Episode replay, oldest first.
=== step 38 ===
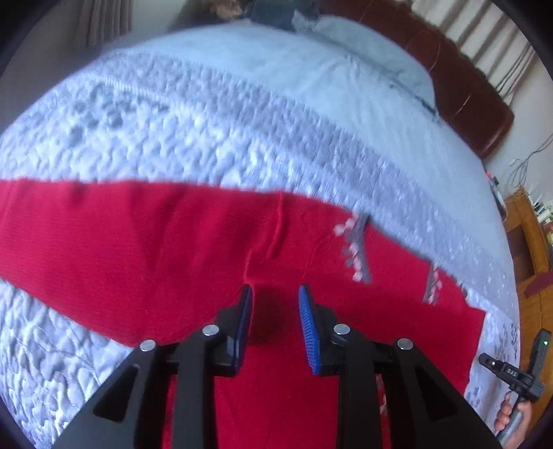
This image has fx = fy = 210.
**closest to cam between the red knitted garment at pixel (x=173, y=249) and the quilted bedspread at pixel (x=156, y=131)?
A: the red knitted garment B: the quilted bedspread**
A

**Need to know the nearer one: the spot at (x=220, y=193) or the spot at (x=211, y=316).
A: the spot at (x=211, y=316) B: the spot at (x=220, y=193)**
A

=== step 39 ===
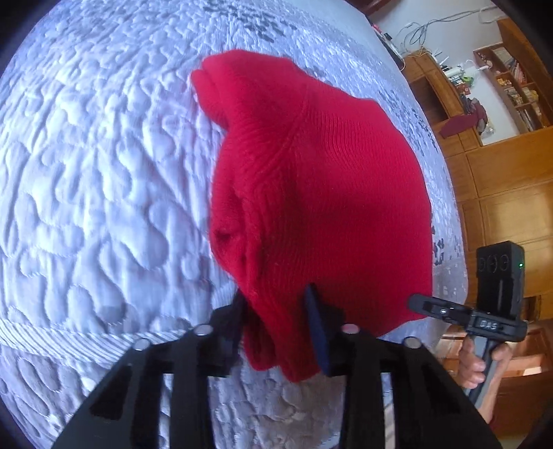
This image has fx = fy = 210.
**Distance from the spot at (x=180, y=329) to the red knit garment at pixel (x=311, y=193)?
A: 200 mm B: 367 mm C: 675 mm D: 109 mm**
D

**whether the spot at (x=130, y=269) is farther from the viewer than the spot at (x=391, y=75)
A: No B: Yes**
A

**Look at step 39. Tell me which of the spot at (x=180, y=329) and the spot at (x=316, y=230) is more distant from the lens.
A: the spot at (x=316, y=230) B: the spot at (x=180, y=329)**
A

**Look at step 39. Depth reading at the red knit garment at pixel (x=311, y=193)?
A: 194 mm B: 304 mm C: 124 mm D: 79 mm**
C

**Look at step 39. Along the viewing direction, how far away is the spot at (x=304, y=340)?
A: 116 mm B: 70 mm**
A

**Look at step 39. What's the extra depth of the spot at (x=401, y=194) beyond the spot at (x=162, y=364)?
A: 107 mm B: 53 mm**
A

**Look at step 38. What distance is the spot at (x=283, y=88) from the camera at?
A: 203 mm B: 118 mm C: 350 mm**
C

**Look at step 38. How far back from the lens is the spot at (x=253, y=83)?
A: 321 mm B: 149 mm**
A

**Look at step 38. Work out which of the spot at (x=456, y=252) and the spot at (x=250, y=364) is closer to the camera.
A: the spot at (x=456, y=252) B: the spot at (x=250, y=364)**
B

